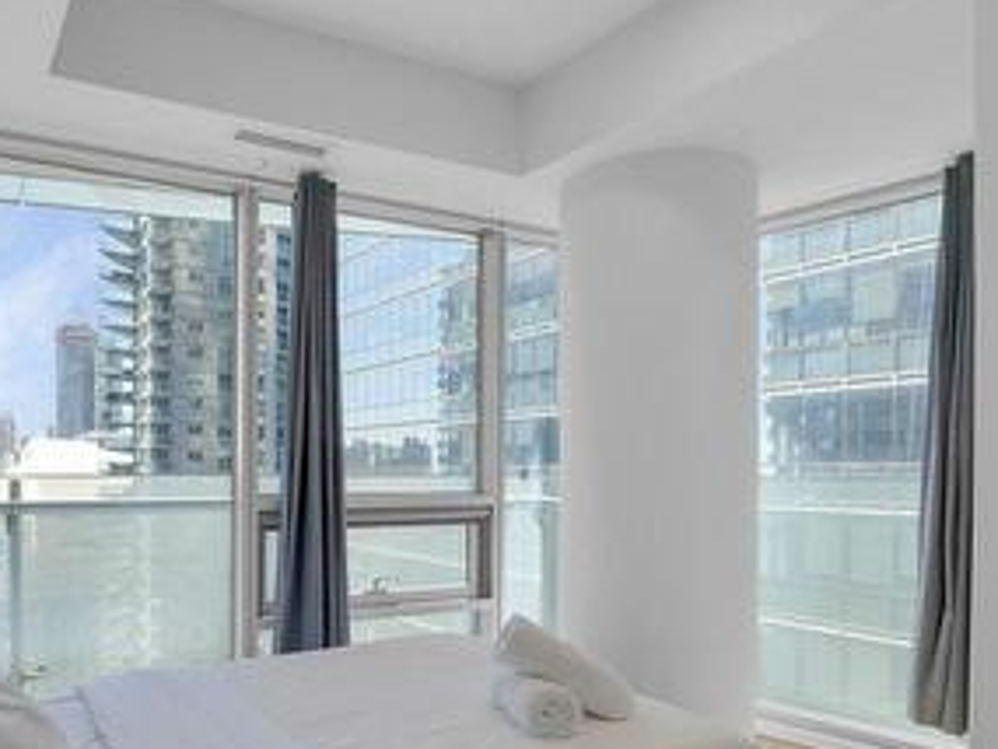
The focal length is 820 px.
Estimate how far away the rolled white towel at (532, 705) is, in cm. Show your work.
Edge pixels: (491, 697), (584, 718)
Actual size ~ 26.2 cm
Size in the image = sqrt((584 - 491)**2 + (718 - 697)**2) = 95 px
Distance = focal length * actual size / size in the image = 820 * 26.2 / 95 = 226.1 cm
